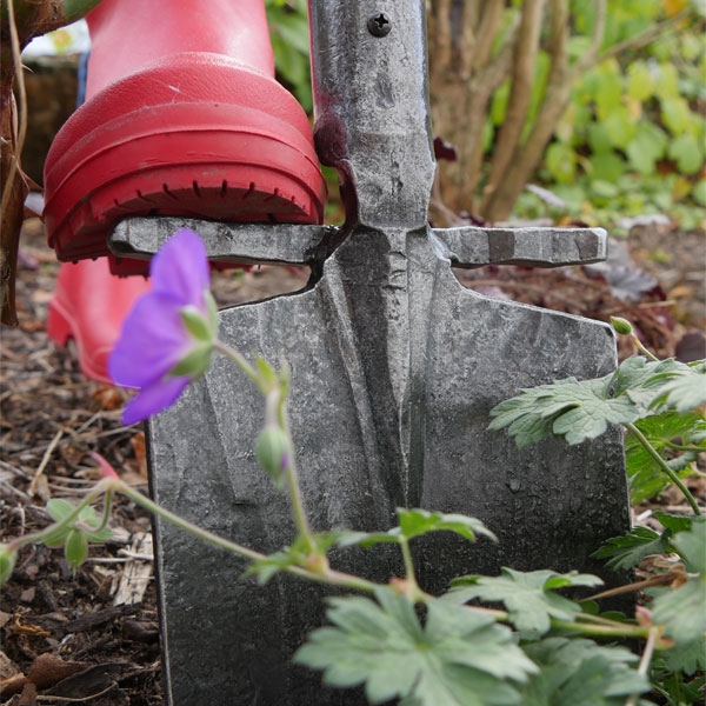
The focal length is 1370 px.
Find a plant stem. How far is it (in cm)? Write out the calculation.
Position in the image: (241, 550)
Edges: (110, 481), (371, 592)
Apparent span = sqrt((371 - 110)^2 + (592 - 481)^2) = 284 px
True span: about 8.0 cm
Distance from the camera = focal length * true span / apparent span = 1370 * 8.0 / 284 = 38.6 cm
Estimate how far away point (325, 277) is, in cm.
55.2
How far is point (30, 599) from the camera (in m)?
0.59
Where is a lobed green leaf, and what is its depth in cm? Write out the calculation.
Position in the image: (525, 595)
Edges: (450, 591), (599, 585)
Apparent span = sqrt((599 - 450)^2 + (591 - 585)^2) = 149 px
True span: about 4.5 cm
Distance from the camera = focal length * true span / apparent span = 1370 * 4.5 / 149 = 41.4 cm
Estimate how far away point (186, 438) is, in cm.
51.1
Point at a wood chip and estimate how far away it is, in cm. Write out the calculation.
Position in the image: (135, 572)
Edges: (126, 604), (147, 532)
Apparent span = sqrt((147 - 126)^2 + (604 - 532)^2) = 75 px
True span: about 3.4 cm
Distance from the camera = focal length * true span / apparent span = 1370 * 3.4 / 75 = 62.1 cm
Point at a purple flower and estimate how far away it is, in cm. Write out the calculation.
Position in the image: (167, 330)
Edges: (139, 419), (195, 235)
Apparent span = sqrt((195 - 139)^2 + (419 - 235)^2) = 192 px
True span: about 5.2 cm
Distance from the camera = focal length * true span / apparent span = 1370 * 5.2 / 192 = 37.1 cm
